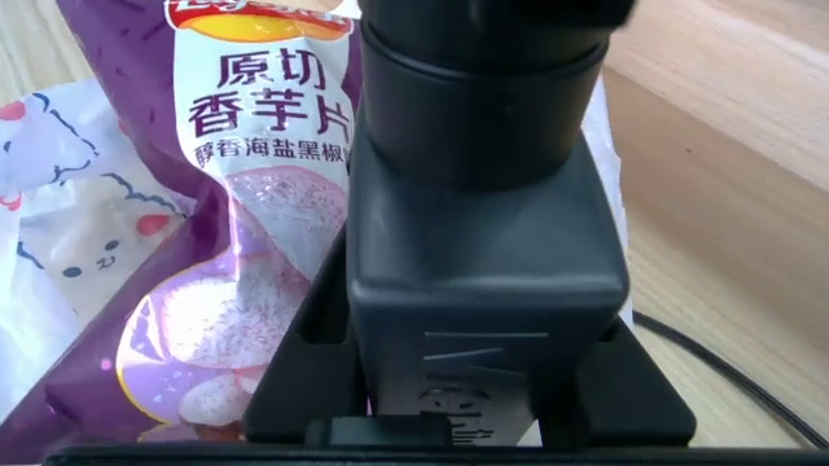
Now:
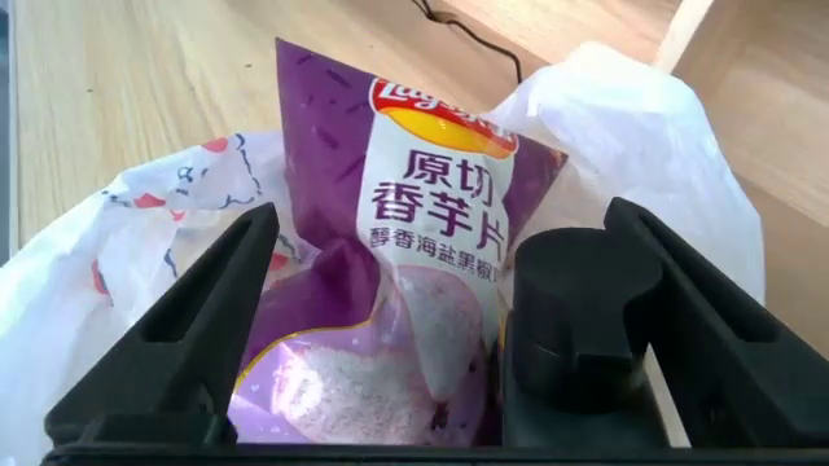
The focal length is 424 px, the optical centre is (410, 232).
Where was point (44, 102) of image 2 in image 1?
out of view
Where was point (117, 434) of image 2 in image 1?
on the gripper
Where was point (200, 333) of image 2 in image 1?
on the gripper
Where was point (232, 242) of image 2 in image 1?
on the gripper
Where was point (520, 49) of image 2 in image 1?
out of view
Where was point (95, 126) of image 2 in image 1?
out of view
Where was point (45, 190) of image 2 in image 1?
out of view
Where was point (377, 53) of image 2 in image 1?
out of view
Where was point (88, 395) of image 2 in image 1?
on the gripper
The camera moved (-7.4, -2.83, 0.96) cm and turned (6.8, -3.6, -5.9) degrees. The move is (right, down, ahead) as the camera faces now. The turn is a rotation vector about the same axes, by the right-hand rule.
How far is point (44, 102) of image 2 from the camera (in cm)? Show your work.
Match in image 1: out of view, so can't triangulate
Estimated depth: about 35.4 cm
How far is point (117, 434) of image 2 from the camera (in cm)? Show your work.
Match in image 1: it moves with the camera, so can't triangulate
Estimated depth: about 6.0 cm
